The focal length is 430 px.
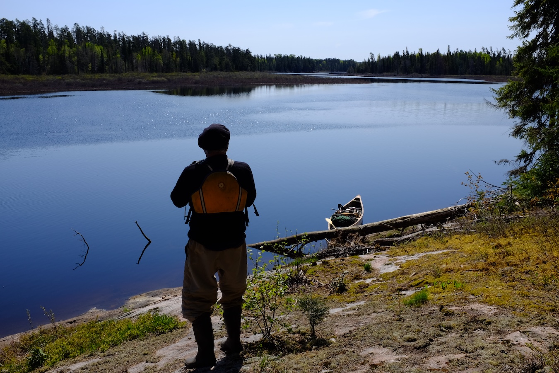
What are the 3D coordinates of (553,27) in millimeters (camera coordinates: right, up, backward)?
(9471, 5505, -14805)

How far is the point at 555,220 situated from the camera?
6590mm

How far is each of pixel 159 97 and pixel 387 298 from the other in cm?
6190

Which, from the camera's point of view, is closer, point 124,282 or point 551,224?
point 551,224

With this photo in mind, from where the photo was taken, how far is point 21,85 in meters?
72.8

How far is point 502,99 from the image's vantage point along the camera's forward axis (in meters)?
15.9

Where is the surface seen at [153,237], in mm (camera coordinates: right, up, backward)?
(-3839, -1552, -12992)

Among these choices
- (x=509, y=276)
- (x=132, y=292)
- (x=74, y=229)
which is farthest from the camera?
(x=74, y=229)

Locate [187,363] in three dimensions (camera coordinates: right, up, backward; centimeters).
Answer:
(-87, -168, -407)

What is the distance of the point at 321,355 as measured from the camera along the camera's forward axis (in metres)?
3.89

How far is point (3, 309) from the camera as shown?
934cm

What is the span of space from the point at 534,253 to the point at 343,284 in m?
2.52

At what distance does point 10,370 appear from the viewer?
5.36m

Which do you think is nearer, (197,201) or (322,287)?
(197,201)

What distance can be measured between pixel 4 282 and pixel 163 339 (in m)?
7.32

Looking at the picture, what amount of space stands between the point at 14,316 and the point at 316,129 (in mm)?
26627

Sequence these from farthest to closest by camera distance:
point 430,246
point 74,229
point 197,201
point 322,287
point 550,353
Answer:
point 74,229 > point 430,246 > point 322,287 > point 197,201 > point 550,353

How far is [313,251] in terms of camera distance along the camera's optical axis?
1102cm

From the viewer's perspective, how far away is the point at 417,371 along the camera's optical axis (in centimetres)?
325

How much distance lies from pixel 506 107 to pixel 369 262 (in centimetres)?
1188

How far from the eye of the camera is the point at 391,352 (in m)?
3.65

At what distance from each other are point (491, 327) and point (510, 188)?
7.98m
